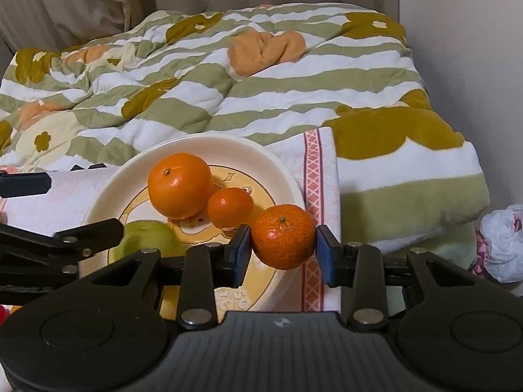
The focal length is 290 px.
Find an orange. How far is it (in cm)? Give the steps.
Position in the image: (180, 182)
Endpoints: (179, 153), (179, 219)
Apparent size = 219 - 153 = 66 px
Actual size ≈ 5.5 cm
Depth = focal length · actual size / apparent size = 290 · 5.5 / 66 = 24.2 cm
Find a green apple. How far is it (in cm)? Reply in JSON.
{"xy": [140, 233], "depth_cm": 18.8}
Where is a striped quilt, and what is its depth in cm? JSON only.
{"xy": [265, 74], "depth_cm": 74.1}
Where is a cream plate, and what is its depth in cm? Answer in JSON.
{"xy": [238, 162], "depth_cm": 27.0}
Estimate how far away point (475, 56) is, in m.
0.582
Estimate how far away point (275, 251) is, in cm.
12.8
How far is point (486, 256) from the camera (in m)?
0.457
